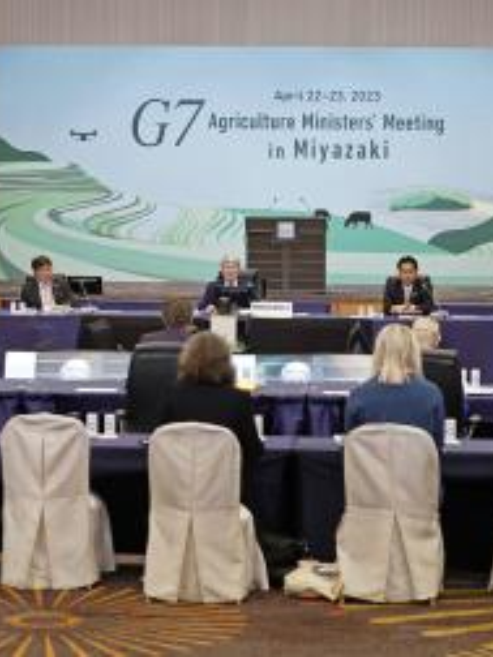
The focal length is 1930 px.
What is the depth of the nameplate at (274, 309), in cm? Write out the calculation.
Edges: (249, 309), (293, 310)
Actual span ≈ 37.1 cm
Span in pixels = √((293 − 249)² + (310 − 309)²) = 44 px
Depth = focal length × actual span ÷ span in pixels = 1930 × 37.1 ÷ 44 = 1627.3 cm
